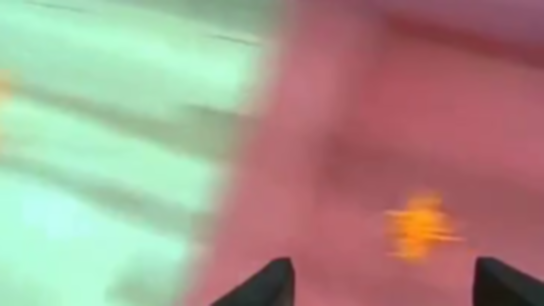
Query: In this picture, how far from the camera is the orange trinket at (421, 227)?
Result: 8.3 inches
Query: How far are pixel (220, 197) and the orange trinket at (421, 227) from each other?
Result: 4.0 inches
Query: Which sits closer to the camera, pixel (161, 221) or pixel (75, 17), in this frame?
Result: pixel (161, 221)
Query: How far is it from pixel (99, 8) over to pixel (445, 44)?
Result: 7.9 inches
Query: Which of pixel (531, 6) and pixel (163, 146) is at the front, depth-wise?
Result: pixel (531, 6)
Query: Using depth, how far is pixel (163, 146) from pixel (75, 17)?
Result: 4.0 inches
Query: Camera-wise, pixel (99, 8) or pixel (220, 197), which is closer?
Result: pixel (220, 197)
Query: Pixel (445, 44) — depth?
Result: 8.8 inches
